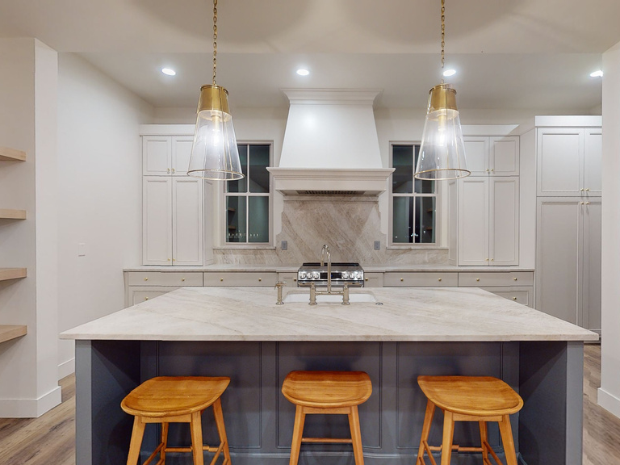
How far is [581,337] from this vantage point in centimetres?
128

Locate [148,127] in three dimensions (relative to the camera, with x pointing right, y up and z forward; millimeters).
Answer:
(-1784, 1176, 4027)

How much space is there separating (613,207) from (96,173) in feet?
13.7

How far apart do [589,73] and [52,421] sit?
5.11 meters

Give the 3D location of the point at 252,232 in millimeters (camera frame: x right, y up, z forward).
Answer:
(-702, -6, 4390)

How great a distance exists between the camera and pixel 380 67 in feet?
10.2

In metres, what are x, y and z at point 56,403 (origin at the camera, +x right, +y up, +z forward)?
(-1.72, -1.17, 2.51)

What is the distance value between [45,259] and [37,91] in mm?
1101

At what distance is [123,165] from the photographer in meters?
3.75

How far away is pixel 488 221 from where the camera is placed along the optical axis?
3.78 metres

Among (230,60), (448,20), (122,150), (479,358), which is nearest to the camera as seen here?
(479,358)

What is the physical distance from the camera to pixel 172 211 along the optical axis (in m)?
4.01

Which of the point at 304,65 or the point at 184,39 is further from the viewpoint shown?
the point at 304,65

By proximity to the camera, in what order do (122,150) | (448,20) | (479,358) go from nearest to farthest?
(479,358) → (448,20) → (122,150)

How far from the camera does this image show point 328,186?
3.41 metres

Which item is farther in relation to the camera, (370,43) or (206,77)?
(206,77)

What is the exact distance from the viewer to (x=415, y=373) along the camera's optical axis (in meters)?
1.69

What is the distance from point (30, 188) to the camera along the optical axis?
2.38 m

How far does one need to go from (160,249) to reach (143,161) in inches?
39.1

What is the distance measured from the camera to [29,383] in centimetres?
237

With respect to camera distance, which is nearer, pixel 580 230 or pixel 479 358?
pixel 479 358

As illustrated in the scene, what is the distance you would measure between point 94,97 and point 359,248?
303cm

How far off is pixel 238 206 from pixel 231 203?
10 cm
